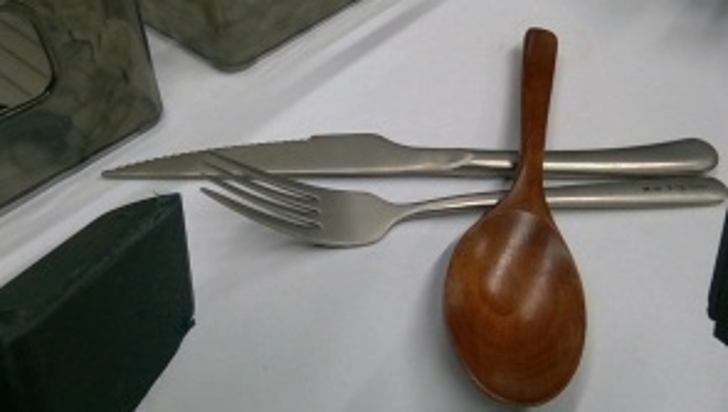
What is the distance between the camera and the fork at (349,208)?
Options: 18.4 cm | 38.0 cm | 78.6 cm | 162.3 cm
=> 18.4 cm
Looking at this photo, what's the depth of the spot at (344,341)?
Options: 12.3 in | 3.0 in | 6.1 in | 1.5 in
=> 6.1 in
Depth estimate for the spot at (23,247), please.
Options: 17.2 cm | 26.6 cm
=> 17.2 cm
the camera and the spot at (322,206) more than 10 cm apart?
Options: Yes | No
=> Yes
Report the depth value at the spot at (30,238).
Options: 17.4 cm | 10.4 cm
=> 17.4 cm
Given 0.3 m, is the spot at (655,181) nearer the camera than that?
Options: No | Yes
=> Yes
